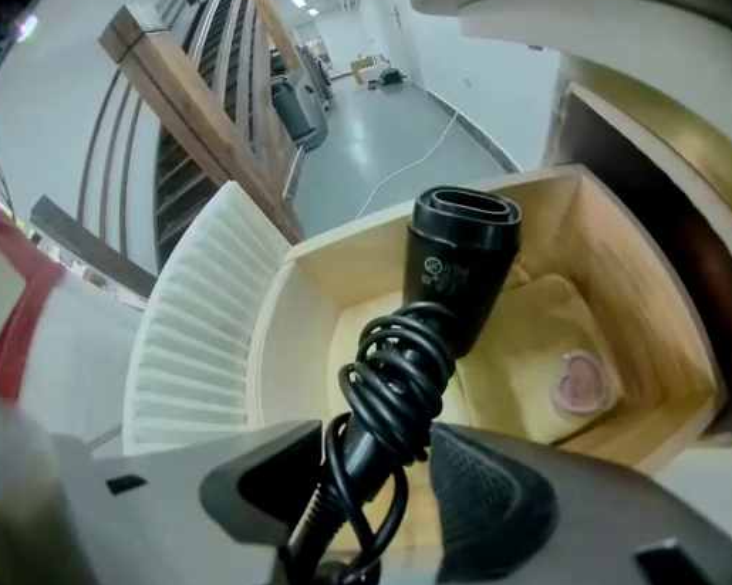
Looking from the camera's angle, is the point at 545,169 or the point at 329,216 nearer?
the point at 545,169

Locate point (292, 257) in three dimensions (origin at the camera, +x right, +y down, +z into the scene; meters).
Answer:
(-0.066, -0.032, 0.186)

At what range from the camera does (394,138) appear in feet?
4.616

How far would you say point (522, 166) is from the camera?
0.824 meters

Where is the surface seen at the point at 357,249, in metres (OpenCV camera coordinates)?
(-0.008, -0.039, 0.189)

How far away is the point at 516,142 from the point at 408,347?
4.082 feet

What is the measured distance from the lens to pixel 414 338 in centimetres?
10.4

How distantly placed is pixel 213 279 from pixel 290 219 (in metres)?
1.047

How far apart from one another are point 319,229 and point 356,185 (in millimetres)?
371

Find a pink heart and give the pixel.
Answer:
(577,379)

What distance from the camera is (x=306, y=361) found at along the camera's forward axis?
204mm

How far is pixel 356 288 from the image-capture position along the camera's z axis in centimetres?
24.0

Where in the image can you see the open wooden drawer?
(628, 310)

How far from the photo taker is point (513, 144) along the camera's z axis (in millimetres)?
826

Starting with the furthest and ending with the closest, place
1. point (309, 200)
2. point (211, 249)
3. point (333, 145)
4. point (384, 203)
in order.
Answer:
point (333, 145), point (309, 200), point (384, 203), point (211, 249)

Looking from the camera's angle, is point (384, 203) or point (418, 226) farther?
point (384, 203)

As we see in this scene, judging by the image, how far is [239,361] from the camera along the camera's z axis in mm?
144

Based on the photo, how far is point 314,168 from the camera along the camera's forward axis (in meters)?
1.521

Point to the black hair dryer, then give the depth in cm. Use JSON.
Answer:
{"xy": [459, 267], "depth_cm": 10.6}

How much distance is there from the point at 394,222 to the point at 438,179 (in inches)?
44.36
